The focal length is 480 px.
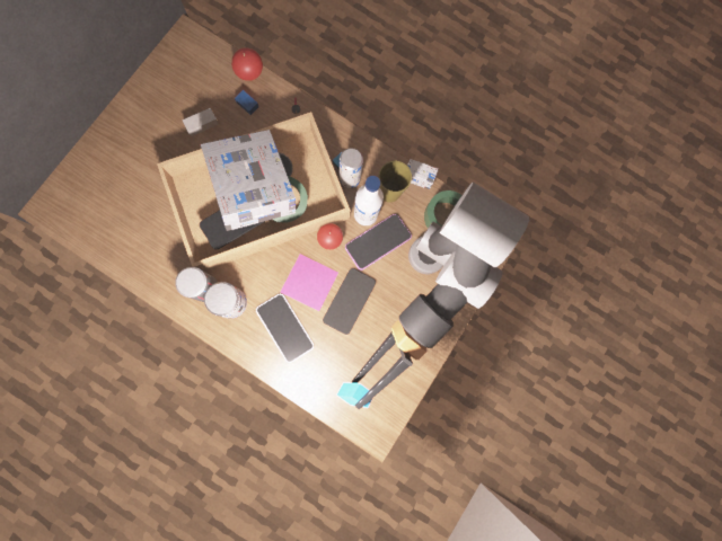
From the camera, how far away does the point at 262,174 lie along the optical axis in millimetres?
1050

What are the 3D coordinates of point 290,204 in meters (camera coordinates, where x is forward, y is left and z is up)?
(1.047, 0.154, 0.145)

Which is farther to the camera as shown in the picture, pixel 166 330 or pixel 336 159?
pixel 166 330

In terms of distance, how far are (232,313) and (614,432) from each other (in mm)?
1603

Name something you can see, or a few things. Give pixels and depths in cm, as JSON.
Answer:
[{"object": "can", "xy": [193, 283], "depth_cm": 102.3}, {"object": "phone", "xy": [349, 301], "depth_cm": 114.7}, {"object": "box", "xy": [422, 174], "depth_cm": 116.0}]

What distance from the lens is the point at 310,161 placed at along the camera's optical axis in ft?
3.943

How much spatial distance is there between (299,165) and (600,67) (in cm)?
164.4

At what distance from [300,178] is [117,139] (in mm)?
465

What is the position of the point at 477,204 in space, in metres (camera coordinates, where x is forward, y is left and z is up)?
(0.527, -0.129, 0.073)

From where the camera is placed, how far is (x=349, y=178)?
3.695 feet

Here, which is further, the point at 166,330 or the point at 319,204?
the point at 166,330

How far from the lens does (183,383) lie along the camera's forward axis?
1818 millimetres

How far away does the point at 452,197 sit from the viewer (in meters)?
1.161

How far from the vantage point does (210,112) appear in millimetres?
1182

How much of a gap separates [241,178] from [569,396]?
1.536m

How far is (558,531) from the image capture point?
1.803 metres

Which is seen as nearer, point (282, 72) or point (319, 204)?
point (319, 204)

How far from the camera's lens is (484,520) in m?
1.615
